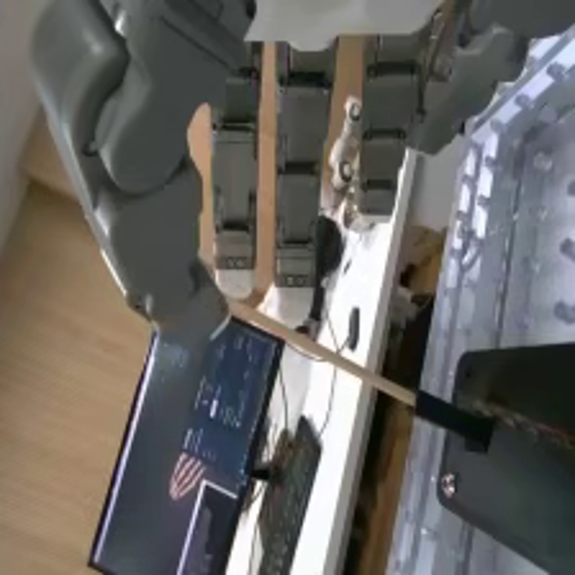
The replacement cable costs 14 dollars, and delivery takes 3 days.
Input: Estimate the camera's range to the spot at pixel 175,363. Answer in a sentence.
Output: Its depth is about 88.8 cm.
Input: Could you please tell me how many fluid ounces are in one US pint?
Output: 16 fluid ounces
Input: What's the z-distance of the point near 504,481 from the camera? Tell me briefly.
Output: Roughly 16.4 cm.
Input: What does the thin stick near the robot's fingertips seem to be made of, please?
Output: Wood
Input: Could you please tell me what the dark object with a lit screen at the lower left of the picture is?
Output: A computer monitor
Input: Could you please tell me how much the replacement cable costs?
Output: 14 dollars
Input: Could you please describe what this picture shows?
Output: A grey robotic hand is seen up close near a thin wooden stick attached to a black part, with a monitor and keyboard at a white desk and a wood-look floor in the background.
